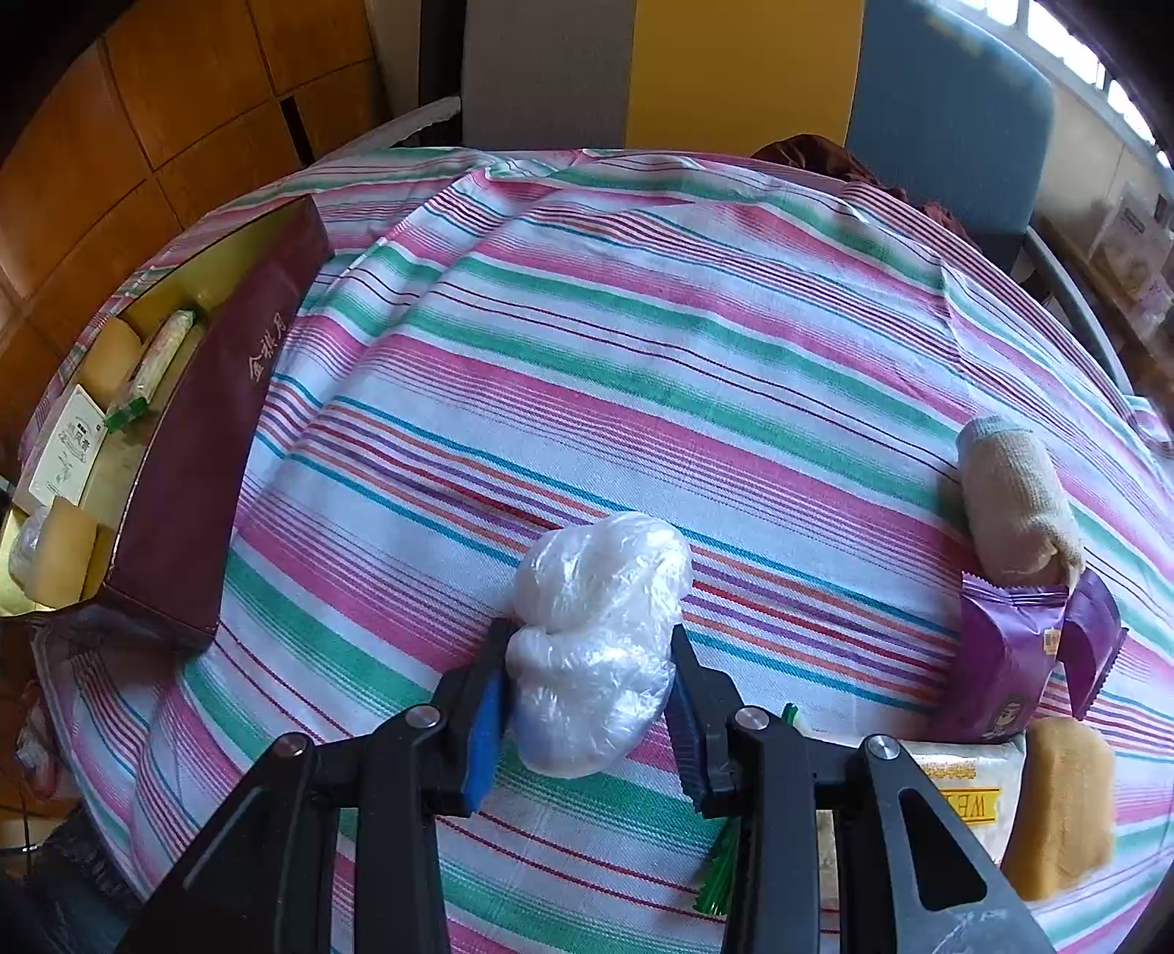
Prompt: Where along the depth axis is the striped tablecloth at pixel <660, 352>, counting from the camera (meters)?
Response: 0.175 meters.

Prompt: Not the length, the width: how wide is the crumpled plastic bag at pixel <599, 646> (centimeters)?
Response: roughly 3.6 centimeters

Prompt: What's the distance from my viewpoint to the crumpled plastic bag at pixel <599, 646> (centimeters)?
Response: It's 9.1 centimeters away.

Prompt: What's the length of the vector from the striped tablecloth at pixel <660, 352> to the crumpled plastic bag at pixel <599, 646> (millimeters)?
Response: About 129 millimeters.

